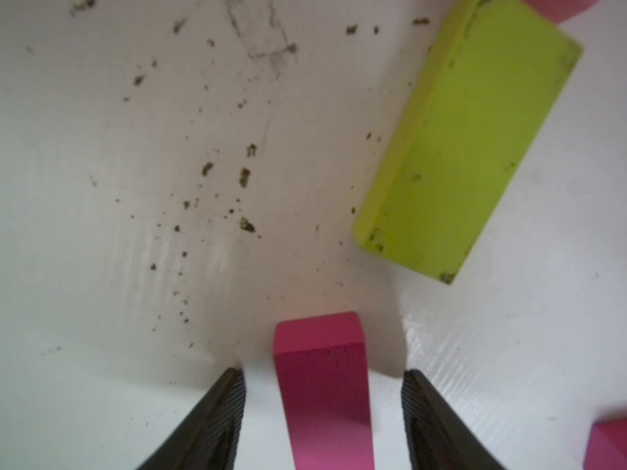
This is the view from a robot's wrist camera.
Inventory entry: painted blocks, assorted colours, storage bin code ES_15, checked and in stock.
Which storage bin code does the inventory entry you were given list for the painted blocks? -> ES_15
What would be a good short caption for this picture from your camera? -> Colourful blocks on a speckled white surface beneath a robot gripper.
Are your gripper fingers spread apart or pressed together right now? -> They are spread apart.
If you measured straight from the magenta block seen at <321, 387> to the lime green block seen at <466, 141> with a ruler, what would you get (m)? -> 0.075 m
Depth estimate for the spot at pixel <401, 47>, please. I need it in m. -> 0.067 m
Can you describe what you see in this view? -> I see a magenta block between my two dark gripper fingers, with a lime green block and parts of other pinkish-red objects nearby on a pale surface marked with dark specks.
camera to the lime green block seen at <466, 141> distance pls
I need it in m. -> 0.062 m
